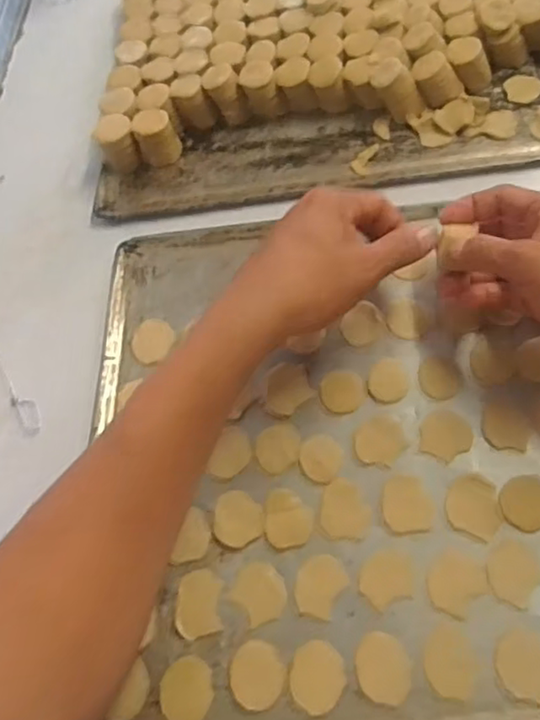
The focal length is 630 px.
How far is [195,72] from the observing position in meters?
0.534

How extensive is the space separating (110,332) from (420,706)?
0.306 meters

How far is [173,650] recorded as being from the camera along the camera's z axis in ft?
1.278

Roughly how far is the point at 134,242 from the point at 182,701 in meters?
0.308

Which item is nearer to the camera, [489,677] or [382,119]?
[489,677]

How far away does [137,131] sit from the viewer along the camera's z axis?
0.511 m

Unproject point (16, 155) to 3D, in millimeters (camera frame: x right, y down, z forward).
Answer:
(-237, -195, 592)

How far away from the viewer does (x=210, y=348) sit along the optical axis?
1.112 feet

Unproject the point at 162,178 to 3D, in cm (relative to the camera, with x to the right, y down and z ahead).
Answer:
(-9.1, -15.6, 52.8)

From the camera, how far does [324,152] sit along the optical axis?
51.2cm

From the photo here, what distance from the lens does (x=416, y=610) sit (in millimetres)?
372

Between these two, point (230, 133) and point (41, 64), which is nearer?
point (230, 133)

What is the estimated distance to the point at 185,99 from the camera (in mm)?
526

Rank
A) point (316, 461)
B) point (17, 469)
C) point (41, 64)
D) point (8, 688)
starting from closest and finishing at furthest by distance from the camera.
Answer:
point (8, 688)
point (316, 461)
point (17, 469)
point (41, 64)

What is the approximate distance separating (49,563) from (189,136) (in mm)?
364

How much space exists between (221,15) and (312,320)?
371 millimetres

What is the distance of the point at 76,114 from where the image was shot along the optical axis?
1.984ft

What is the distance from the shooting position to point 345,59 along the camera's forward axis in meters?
0.501

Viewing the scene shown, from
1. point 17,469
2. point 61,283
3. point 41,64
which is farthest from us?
point 41,64

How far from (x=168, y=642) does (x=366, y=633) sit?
0.361ft

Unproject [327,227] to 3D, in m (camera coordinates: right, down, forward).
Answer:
(0.035, -0.080, 0.369)

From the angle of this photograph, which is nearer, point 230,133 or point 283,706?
point 283,706

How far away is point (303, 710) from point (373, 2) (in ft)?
1.726
